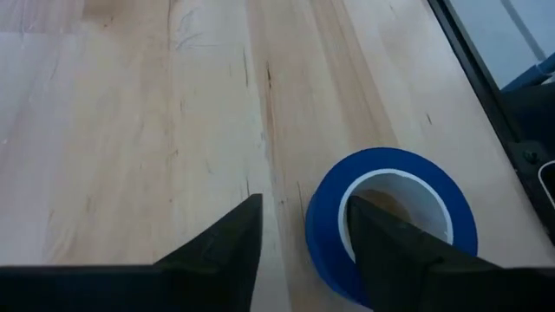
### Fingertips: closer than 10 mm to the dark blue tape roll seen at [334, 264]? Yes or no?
no

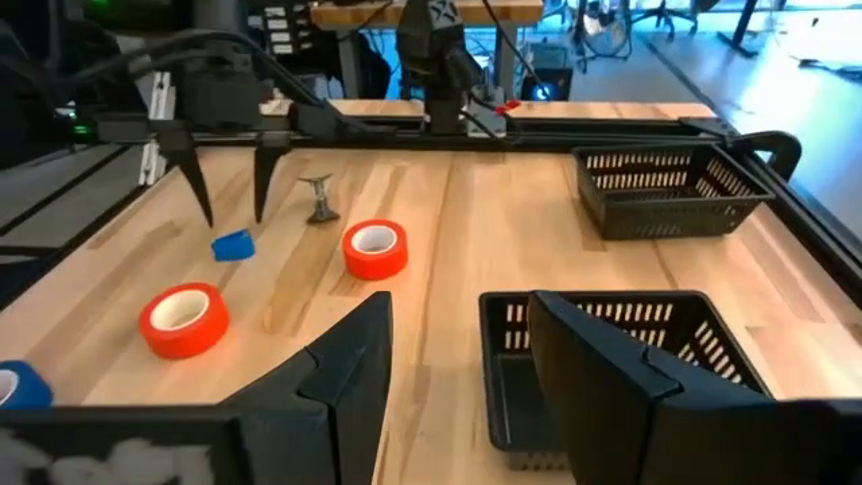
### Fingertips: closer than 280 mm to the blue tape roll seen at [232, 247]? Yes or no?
no

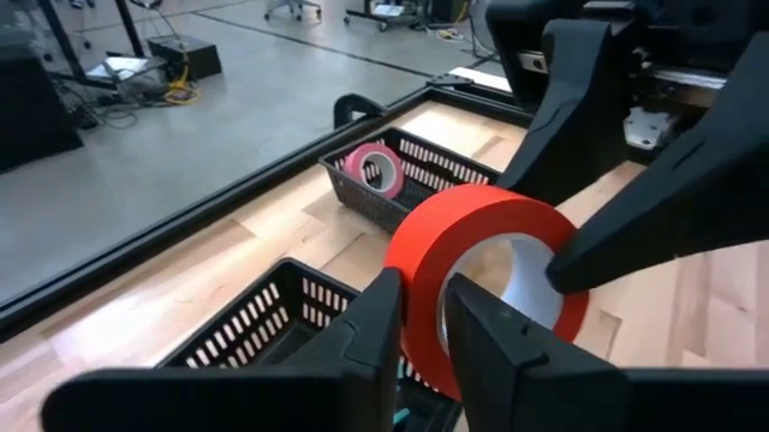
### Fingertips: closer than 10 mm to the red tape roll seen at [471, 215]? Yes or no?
no

